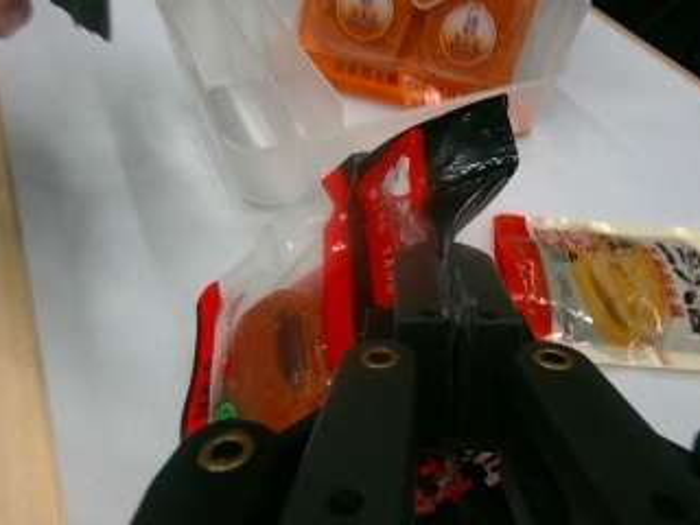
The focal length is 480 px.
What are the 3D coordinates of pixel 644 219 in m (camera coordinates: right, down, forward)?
(0.186, -0.027, 0.285)

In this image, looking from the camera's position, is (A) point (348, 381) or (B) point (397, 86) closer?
(A) point (348, 381)

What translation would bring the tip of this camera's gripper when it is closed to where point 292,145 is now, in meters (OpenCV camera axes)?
(-0.046, -0.064, 0.124)

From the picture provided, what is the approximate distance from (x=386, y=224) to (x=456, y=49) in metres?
0.237

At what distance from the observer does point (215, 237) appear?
26.3 centimetres

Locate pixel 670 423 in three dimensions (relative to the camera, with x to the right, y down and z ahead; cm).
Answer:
(14.9, 7.5, 20.7)

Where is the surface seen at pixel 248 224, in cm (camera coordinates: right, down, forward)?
(-5.6, -2.1, 26.9)

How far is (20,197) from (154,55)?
0.151m

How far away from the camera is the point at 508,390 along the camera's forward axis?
0.076m

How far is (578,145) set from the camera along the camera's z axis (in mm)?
326

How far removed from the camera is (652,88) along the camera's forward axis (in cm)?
37.5

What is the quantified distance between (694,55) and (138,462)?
183.7 centimetres

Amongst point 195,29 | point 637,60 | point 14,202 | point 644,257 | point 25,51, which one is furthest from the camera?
point 637,60

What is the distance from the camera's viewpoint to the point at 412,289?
8.9 centimetres

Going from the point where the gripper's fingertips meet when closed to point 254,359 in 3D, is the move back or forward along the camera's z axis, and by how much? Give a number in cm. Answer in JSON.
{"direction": "forward", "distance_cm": 2.7}

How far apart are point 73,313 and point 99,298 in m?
0.013

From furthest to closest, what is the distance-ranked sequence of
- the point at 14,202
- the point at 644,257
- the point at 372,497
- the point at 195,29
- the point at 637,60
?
1. the point at 637,60
2. the point at 195,29
3. the point at 14,202
4. the point at 644,257
5. the point at 372,497

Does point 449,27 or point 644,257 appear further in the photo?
point 449,27

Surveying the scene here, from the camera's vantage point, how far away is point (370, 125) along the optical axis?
0.248m

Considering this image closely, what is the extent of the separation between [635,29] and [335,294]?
1578 mm

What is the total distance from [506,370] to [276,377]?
0.066 m

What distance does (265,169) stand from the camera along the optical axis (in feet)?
0.805

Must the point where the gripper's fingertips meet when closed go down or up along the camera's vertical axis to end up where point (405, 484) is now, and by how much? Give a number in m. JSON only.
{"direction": "down", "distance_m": 0.017}

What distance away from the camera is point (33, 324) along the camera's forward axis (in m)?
0.233

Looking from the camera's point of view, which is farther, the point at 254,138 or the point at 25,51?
the point at 25,51

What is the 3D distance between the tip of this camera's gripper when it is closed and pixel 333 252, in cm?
3.1

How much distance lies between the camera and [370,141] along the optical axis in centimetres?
25.6
